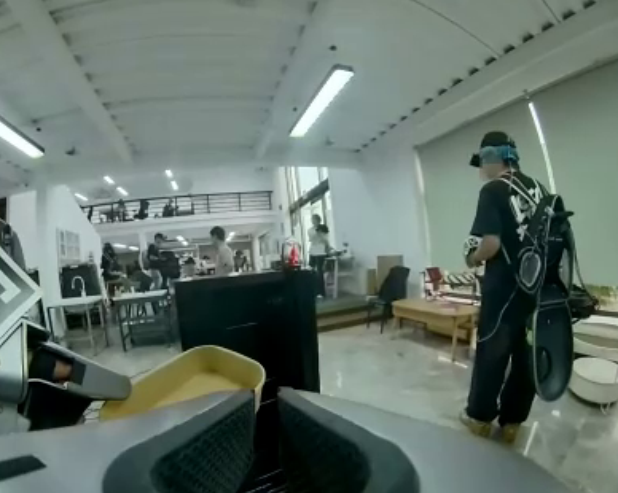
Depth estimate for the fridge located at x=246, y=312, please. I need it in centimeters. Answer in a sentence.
The fridge located at x=246, y=312 has a depth from the camera of 73.2 cm.
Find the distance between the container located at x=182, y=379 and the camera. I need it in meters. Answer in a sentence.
The distance from the camera to the container located at x=182, y=379 is 0.237 m.
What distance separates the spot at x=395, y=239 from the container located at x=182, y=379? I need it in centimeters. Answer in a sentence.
The vector from the spot at x=395, y=239 to the container located at x=182, y=379 has a length of 394.2 cm.
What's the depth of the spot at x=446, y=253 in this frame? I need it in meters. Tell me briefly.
The spot at x=446, y=253 sits 3.208 m from the camera.
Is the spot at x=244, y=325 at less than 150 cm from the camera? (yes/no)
Yes.
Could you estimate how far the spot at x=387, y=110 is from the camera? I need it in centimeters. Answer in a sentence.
The spot at x=387, y=110 appears at a camera distance of 310.8 cm.
